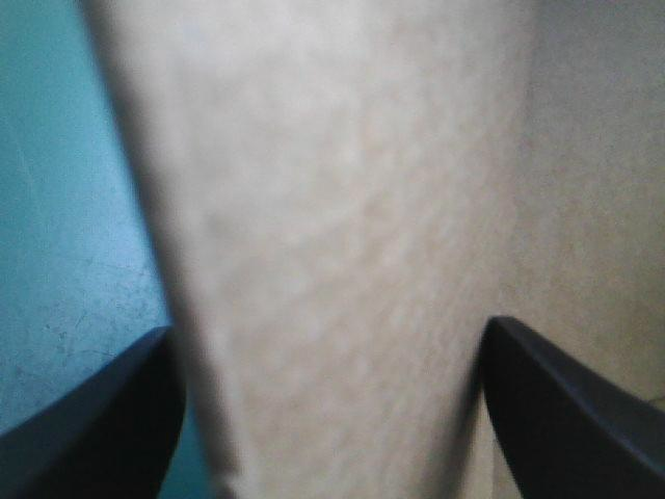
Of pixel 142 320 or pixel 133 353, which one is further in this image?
pixel 142 320

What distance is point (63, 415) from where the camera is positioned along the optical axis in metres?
0.080

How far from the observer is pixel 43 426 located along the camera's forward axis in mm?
77

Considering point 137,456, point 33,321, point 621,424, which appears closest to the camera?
point 621,424

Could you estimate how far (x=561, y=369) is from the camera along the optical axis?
0.091m

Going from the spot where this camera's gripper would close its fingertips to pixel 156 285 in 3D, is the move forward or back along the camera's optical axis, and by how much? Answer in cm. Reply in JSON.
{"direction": "forward", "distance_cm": 21.8}

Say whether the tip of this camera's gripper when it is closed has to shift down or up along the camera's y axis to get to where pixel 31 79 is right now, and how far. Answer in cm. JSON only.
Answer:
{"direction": "up", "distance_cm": 13.1}

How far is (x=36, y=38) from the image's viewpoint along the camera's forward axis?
0.368 metres

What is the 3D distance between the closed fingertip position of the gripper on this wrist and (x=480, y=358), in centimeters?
3.3

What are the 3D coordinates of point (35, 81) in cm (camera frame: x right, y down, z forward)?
(-20.0, -9.8, 35.6)

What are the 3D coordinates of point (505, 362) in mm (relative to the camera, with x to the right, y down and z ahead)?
(36, 29, 106)

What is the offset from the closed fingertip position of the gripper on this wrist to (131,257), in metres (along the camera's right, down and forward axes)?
(-0.130, -0.010, 0.218)

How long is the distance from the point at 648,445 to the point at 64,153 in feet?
1.184

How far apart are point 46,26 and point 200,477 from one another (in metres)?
0.326

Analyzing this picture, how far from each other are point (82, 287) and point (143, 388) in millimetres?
250

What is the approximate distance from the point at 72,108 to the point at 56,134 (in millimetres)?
24

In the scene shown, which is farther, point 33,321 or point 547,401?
point 33,321

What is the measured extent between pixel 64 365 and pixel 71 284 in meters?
0.048

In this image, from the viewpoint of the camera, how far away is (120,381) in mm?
90

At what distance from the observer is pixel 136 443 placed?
94 millimetres

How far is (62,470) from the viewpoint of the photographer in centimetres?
6.9

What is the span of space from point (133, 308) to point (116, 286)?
0.017 m

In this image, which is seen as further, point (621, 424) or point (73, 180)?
point (73, 180)

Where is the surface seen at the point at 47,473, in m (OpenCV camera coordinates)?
(-0.035, 0.031, 0.065)

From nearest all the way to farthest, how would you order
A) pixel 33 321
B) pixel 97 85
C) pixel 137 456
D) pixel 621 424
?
pixel 621 424 → pixel 137 456 → pixel 33 321 → pixel 97 85

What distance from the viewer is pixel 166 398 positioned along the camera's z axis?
10.8cm

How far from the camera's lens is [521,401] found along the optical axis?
101mm
